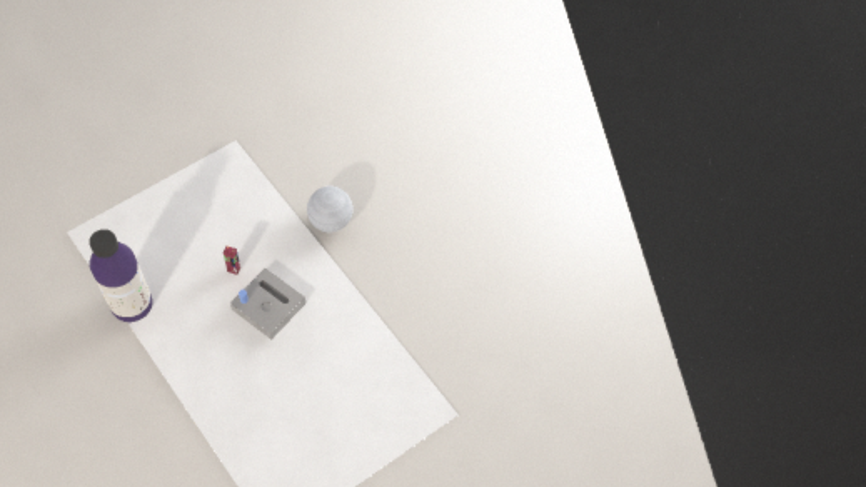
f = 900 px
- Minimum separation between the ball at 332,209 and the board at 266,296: 85 mm
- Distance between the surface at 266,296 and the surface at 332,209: 140 mm
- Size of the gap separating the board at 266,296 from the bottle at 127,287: 100 mm
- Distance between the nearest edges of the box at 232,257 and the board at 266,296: 27 mm
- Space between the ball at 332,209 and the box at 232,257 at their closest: 106 mm
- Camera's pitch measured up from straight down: 32 deg
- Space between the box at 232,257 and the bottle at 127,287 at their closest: 100 mm
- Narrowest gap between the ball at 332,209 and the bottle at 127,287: 223 mm
